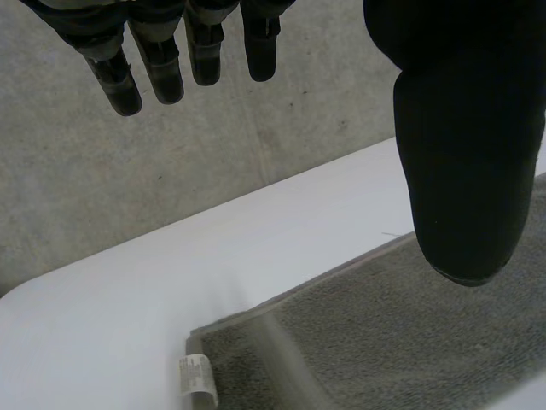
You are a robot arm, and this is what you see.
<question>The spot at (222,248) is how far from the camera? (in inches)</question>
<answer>Somewhere near 23.2 in.</answer>
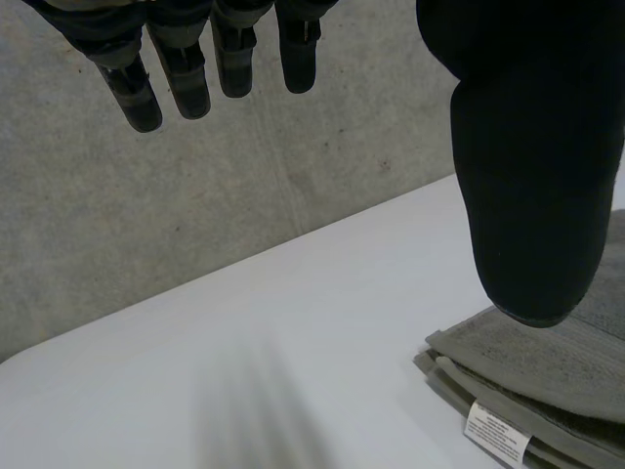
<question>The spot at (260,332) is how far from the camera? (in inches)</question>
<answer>Somewhere near 21.1 in.</answer>
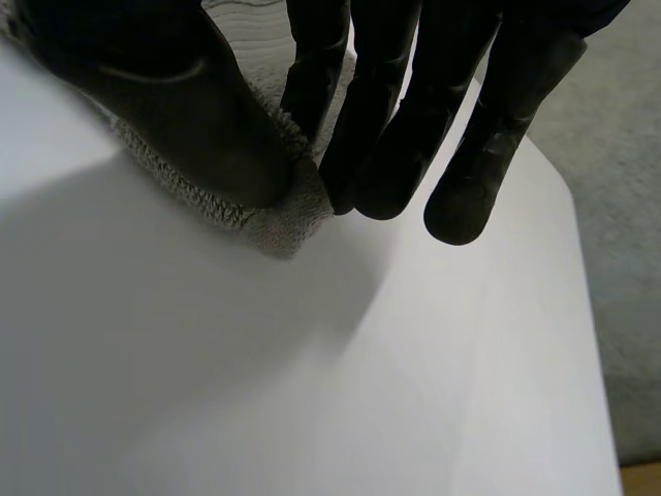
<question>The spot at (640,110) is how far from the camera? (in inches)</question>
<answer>Somewhere near 20.7 in.</answer>
